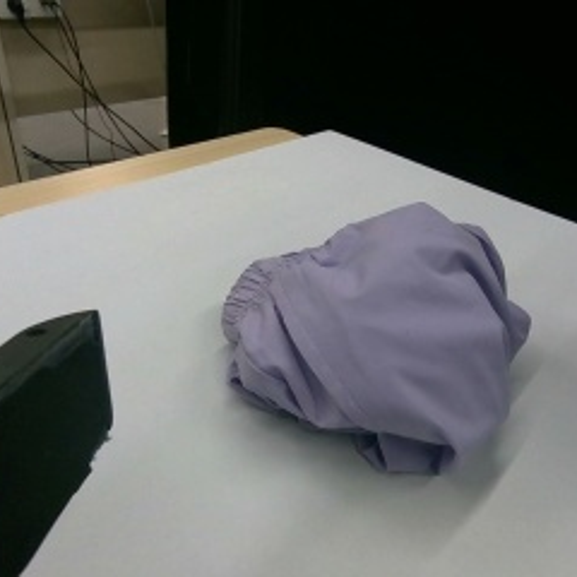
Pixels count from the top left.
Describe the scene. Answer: A crumpled purple garment with a gathered elastic edge lies on a white surface. A dark gripper finger shows at the left edge. Behind are a light wooden edge, some black cables near a wall and a large black area.
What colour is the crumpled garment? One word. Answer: Purple
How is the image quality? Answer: The image is somewhat soft and grainy, with dim indoor lighting.
Set the gripper width for the cloth near (x=388, y=313): how wide is it? Answer: 15.0 cm
